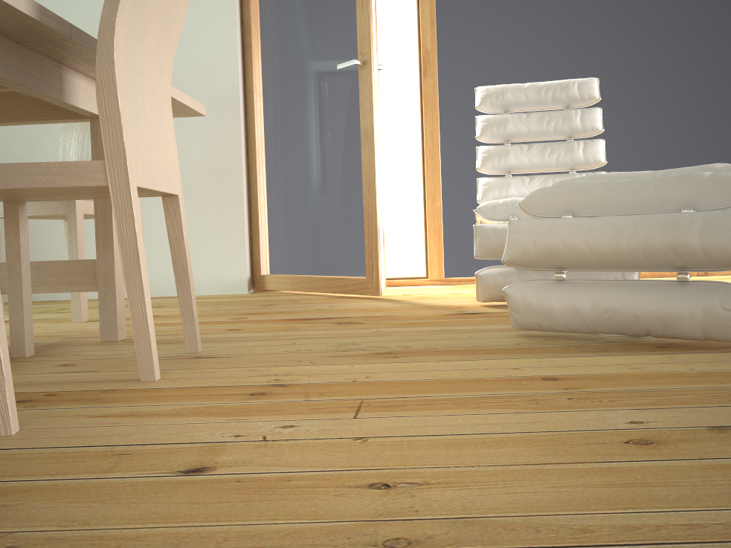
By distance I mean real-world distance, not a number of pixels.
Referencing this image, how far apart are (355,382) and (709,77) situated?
10.1 ft

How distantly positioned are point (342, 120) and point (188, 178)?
0.92 metres

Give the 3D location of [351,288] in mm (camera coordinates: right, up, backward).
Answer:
(-63, -62, -2925)

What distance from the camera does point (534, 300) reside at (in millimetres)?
1632

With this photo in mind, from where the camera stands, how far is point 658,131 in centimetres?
342

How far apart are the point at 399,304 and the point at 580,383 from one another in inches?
56.9

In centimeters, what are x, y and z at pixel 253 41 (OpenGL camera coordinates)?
(-57, 120, -336)

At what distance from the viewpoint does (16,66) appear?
1420 mm

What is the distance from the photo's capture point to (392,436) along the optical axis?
898mm

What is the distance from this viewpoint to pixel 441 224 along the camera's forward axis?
3.45 metres

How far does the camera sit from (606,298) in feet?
5.02

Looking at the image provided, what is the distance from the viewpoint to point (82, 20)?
10.8 ft

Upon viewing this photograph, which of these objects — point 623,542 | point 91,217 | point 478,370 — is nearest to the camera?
point 623,542

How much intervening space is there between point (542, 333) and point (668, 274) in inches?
80.4

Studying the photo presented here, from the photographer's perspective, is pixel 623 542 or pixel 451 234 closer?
pixel 623 542

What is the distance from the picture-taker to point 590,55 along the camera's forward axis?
3.40 meters

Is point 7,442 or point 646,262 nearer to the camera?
point 7,442

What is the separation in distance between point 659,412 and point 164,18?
4.25 feet

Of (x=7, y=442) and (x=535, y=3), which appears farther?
(x=535, y=3)

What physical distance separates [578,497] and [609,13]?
10.9 feet

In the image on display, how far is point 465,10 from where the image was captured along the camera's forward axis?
3401mm

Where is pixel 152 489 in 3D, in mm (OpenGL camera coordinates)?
(-236, -238, -736)

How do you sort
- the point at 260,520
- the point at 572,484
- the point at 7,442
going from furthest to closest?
the point at 7,442
the point at 572,484
the point at 260,520
